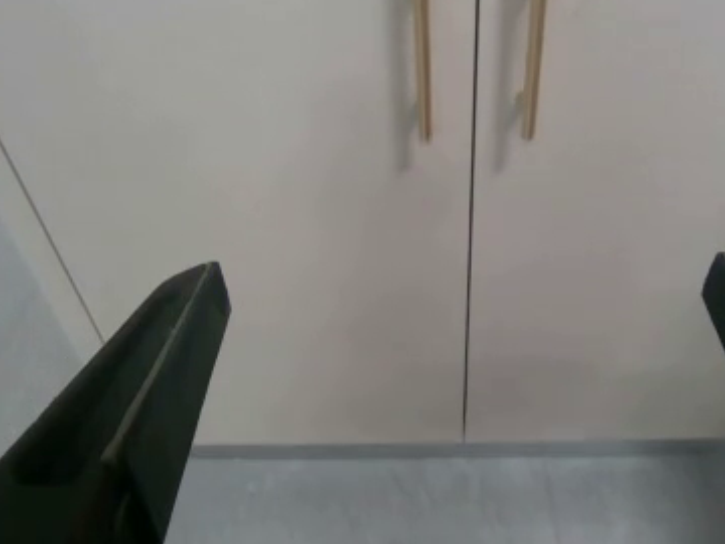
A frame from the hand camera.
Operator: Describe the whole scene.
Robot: The camera faces a pair of closed, pale cupboard doors with a narrow dark gap between them and a gold-coloured handle on each. A grey surface runs along the bottom of the view. Dark gripper fingers show at the left and right edges.
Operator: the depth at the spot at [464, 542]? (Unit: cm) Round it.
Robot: About 83 centimetres.
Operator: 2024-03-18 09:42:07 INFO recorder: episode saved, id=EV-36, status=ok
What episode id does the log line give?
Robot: The episode id is EV-36.
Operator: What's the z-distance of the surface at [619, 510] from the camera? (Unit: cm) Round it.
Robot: Somewhere near 84 centimetres.
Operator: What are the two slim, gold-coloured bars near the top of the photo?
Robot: They are handles on a pair of pale doors.
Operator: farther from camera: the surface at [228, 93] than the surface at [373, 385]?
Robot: No.
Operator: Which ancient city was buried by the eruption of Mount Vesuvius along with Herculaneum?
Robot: Pompeii
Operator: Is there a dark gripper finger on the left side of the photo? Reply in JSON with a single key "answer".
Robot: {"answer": "yes"}
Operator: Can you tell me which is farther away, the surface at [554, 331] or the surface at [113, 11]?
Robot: The surface at [554, 331] is deeper.
